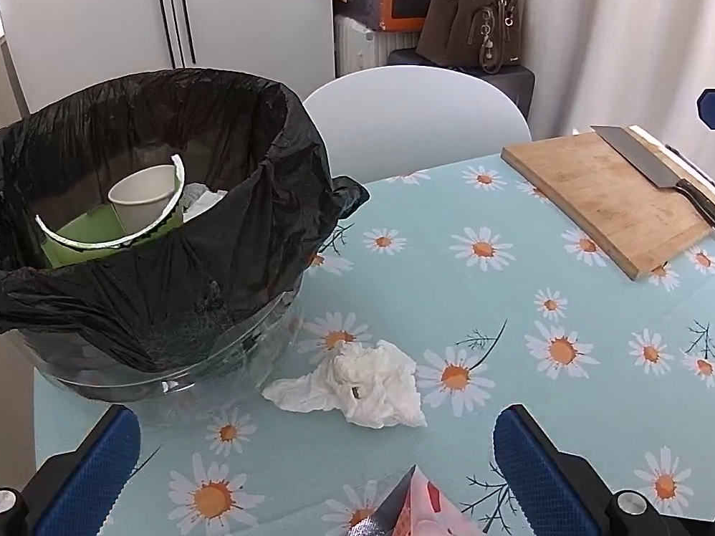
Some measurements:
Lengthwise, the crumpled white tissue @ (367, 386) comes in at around 10.6 cm.
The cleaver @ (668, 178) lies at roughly 48.1 cm from the camera.
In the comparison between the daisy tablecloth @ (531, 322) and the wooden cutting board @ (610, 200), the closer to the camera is the daisy tablecloth.
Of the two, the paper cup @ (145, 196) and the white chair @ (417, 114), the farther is the white chair.
